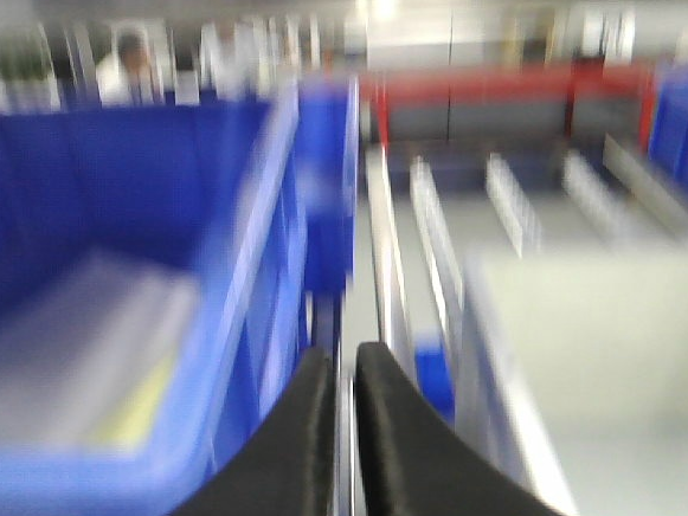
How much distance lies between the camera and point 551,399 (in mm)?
573

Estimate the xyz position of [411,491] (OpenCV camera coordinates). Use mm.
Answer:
(8, 28, 71)

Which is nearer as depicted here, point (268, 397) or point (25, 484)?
point (25, 484)

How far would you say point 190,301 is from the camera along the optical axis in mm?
529

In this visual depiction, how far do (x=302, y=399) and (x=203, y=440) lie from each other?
0.130m

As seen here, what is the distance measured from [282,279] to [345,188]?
0.615 feet

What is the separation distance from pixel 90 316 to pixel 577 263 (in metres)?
0.417

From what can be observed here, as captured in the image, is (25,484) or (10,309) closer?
(25,484)

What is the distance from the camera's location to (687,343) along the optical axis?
1.710 ft

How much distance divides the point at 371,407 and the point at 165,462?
0.142 m

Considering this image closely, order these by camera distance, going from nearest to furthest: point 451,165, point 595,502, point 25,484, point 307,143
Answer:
point 25,484 < point 595,502 < point 307,143 < point 451,165

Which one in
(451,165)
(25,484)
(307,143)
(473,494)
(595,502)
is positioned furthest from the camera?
(451,165)

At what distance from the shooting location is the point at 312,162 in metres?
0.990

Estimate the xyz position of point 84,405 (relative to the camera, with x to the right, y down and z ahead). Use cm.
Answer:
(-18.4, 10.4, 42.1)

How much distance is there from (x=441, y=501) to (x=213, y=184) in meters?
0.603

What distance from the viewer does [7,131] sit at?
620 mm

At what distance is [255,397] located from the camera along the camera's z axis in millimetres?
395

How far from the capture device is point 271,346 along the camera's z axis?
47.5 centimetres

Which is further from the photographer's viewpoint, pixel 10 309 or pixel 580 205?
pixel 580 205

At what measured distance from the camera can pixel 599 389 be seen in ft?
1.848

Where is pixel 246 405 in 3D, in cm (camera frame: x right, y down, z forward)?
(-6.4, 9.6, 38.8)

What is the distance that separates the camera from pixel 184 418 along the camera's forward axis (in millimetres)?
226
